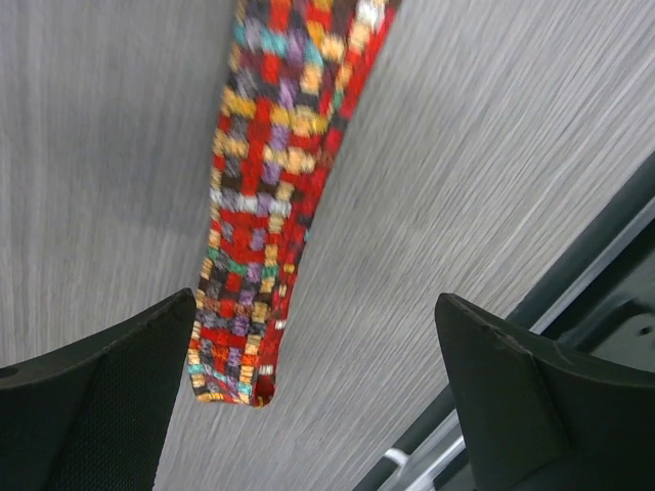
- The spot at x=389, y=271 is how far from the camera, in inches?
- about 7 in
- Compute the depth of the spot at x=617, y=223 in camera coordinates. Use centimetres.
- about 19 cm
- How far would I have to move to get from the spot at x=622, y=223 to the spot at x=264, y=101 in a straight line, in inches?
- about 7 in
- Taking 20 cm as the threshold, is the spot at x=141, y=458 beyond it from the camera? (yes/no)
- no
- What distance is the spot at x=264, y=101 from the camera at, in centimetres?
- about 12 cm
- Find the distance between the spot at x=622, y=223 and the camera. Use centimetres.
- about 19 cm
